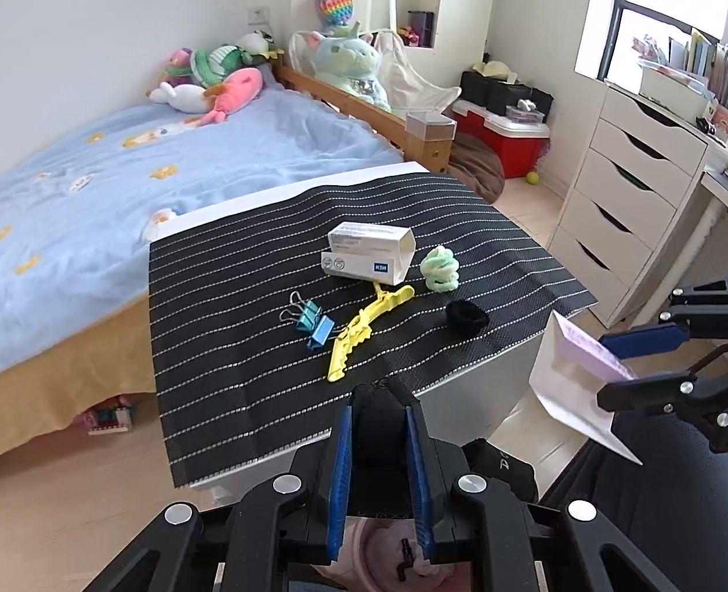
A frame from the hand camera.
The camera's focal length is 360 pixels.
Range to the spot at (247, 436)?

Looks like 22.1 cm.

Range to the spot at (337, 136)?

Looks like 67.8 cm.

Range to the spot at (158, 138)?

Looks like 87.5 cm.

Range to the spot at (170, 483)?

Looks like 59.9 cm.

